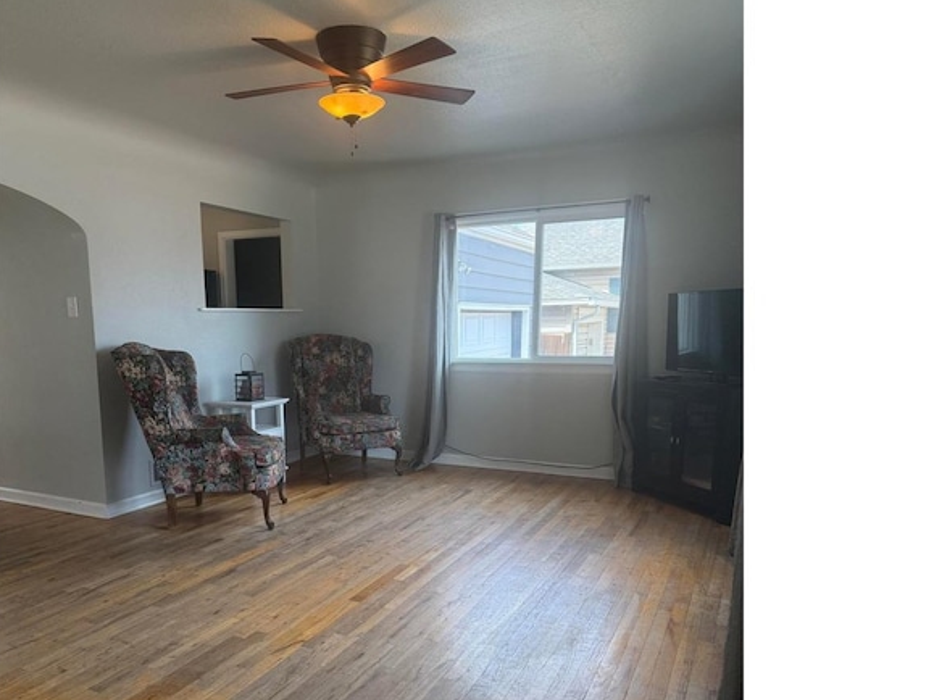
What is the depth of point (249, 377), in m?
4.754
